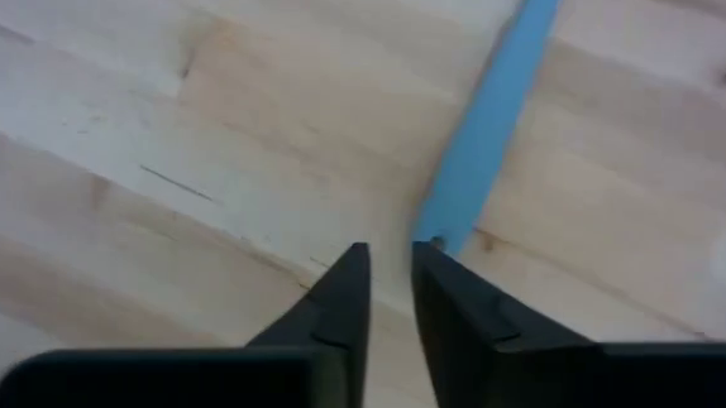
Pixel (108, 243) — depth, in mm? 190
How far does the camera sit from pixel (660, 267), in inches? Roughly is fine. 7
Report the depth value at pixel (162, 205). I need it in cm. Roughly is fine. 19
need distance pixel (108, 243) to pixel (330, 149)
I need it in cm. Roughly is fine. 11
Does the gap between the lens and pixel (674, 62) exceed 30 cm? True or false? false
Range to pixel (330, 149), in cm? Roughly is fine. 18
